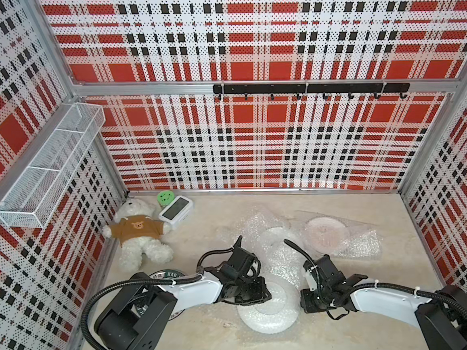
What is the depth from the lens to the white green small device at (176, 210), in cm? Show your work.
Actual size ~ 13.2 cm
Edges: (164, 222), (189, 198)
Apparent size = sqrt((189 - 164)**2 + (222 - 198)**2) = 35 px
Focal length ~ 300 px
Distance from the camera = focal length * actual size / apparent size = 300 * 13.2 / 35 = 113.1 cm
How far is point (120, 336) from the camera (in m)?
0.470
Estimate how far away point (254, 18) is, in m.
0.787
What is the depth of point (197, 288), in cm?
58.8
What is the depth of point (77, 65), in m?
0.876
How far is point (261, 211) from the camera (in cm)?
106.3
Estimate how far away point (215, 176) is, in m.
1.249
